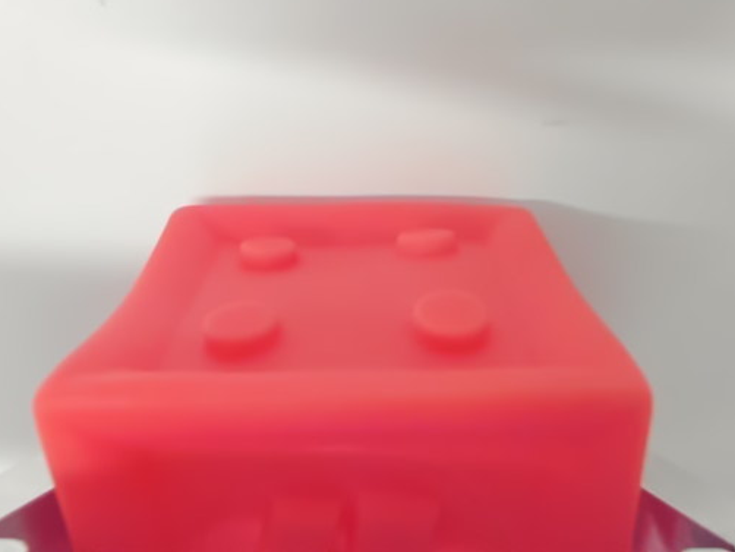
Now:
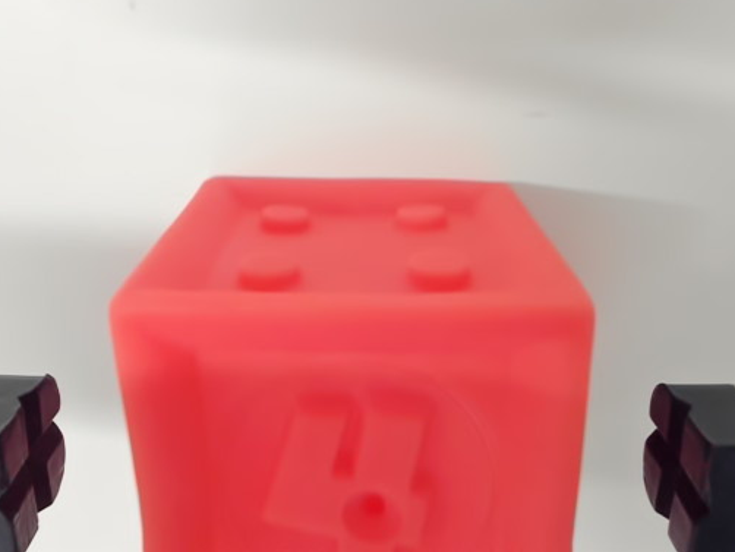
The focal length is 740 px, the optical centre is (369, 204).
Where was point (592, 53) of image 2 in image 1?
[620, 54]
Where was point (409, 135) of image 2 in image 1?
[412, 147]
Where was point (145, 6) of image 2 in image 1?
[113, 2]
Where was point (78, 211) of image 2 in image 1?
[41, 232]
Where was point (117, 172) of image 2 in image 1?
[84, 188]
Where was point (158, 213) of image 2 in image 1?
[131, 234]
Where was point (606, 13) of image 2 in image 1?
[637, 9]
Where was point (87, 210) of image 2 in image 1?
[51, 230]
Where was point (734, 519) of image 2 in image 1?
out of view
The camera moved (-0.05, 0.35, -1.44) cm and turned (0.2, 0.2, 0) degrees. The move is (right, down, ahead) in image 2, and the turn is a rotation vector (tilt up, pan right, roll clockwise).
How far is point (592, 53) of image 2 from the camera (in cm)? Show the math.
Same point in image 1: (620, 54)
Lens distortion: small
With the camera's turn undone = (620, 54) rotated by (-0.2, -0.2, 0) degrees = (617, 57)
Parallax in x = 617 - 592 = 25 px
Pixels from centre = 617 - 369 = 248 px
Depth = (focal length * move right - pixels from centre * move ahead) / parallax = (740 * (-0.05) - 248 * (-1.44)) / 25 = (-37 - (-357.12)) / 25 = 320.12 / 25 = 12.8 cm
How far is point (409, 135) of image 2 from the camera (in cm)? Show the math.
Same point in image 1: (412, 147)
Lens distortion: small
With the camera's turn undone = (412, 147) rotated by (-0.2, -0.2, 0) degrees = (409, 150)
Parallax in y = 150 - 135 = 15 px
Pixels from centre = 150 - 204 = -54 px
Depth = (focal length * move down - pixels from centre * move ahead) / parallax = (740 * 0.35 - (-54) * (-1.44)) / 15 = (259 - 77.76) / 15 = 181.24 / 15 = 12.1 cm
